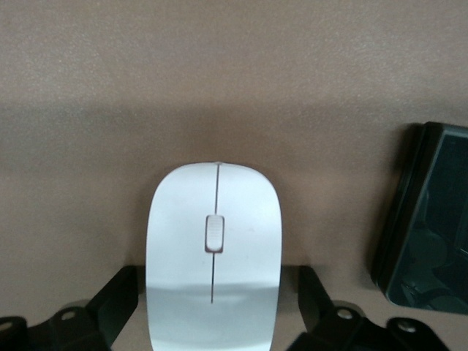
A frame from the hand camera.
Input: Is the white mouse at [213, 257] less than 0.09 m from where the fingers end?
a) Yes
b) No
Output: a
